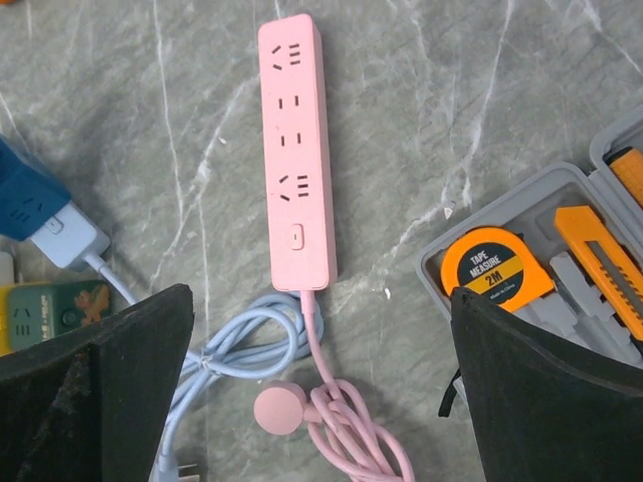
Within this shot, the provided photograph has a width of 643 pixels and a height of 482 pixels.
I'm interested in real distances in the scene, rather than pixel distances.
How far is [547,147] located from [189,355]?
30.2 centimetres

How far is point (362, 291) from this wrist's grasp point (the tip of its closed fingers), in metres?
0.185

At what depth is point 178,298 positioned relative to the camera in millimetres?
135

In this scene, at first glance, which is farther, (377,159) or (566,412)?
(377,159)

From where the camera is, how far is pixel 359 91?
33.3cm

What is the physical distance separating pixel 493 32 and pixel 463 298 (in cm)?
25.0

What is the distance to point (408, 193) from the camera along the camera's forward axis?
320 mm

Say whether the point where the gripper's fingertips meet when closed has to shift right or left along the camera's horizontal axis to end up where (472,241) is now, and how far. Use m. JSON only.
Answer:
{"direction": "right", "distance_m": 0.099}

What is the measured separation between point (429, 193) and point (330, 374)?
0.152 metres

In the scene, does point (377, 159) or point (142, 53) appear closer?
point (377, 159)

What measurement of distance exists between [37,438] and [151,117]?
1.201ft

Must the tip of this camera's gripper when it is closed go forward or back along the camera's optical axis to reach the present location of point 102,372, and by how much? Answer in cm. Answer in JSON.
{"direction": "back", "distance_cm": 5.6}

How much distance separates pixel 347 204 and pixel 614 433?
0.282 meters

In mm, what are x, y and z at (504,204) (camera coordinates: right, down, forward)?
(121, -24, 282)

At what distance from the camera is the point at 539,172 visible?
270 mm

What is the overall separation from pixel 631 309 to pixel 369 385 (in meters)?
0.181

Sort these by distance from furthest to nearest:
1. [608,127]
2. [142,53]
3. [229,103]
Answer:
1. [142,53]
2. [229,103]
3. [608,127]

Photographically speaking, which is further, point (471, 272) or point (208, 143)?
point (208, 143)

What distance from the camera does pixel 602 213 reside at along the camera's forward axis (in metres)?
0.261

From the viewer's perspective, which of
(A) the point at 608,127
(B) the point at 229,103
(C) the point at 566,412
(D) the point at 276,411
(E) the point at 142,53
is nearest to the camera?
(C) the point at 566,412

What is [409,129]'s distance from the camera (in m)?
0.320

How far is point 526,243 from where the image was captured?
0.282 meters

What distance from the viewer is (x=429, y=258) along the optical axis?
0.296m

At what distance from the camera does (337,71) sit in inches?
13.33

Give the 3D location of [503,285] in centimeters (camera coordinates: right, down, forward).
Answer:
(11.6, 2.8, 27.3)

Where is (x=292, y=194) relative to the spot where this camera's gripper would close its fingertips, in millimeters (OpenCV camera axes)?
(-20, -52, 166)

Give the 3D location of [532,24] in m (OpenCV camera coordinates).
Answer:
(0.146, -0.150, 0.293)
